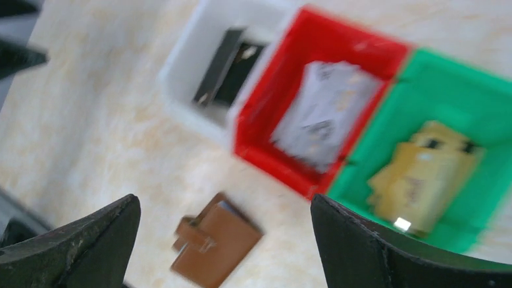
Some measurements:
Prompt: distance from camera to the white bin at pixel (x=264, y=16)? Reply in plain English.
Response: 13.7 inches, roughly.

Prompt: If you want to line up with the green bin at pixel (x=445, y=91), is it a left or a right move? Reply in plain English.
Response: My answer: right.

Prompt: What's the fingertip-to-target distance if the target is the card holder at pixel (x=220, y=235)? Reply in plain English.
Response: I estimate 8.6 inches.

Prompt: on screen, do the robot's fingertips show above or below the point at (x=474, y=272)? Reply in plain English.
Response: In the picture, the robot's fingertips are above the point at (x=474, y=272).

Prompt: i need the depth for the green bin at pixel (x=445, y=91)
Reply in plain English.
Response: Looks like 11.2 inches.

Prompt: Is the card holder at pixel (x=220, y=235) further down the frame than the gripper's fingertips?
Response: Yep.

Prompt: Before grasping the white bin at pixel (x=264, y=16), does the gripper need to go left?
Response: nope

